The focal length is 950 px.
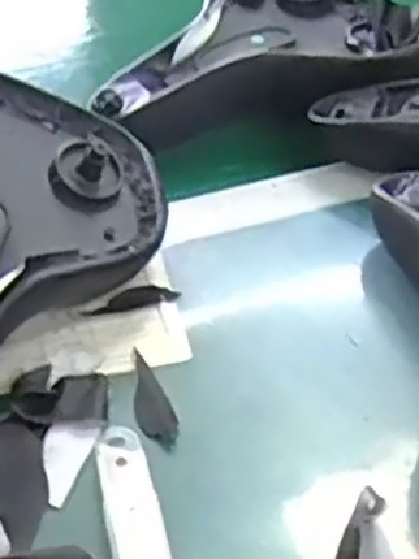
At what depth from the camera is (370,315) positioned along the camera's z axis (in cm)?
53.4

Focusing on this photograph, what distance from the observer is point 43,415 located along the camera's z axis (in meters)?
0.47

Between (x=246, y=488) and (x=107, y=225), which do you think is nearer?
(x=246, y=488)

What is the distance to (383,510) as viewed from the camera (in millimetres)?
421

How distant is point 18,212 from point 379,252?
21.4cm

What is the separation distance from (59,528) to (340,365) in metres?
0.17

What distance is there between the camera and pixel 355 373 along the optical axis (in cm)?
49.7

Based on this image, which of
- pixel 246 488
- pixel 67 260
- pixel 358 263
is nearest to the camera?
pixel 246 488

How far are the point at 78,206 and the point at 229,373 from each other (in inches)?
5.10

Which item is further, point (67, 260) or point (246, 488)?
point (67, 260)

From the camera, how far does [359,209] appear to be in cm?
60.6

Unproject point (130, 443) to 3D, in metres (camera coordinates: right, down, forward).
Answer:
(-0.039, 0.081, 0.463)

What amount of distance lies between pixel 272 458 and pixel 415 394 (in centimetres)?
8.2

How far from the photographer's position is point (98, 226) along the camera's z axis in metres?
0.53

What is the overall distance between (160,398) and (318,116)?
235 mm

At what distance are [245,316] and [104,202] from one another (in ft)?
0.34

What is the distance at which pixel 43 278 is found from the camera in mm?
486

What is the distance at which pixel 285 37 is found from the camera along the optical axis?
0.70 m

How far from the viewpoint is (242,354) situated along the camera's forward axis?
0.51m

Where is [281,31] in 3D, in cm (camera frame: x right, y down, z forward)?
(5.3, -18.3, 70.9)

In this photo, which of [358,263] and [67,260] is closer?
[67,260]

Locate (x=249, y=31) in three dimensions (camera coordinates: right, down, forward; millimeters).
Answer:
(29, -184, 712)

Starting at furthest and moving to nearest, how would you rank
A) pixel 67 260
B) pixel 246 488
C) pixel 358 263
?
pixel 358 263 → pixel 67 260 → pixel 246 488
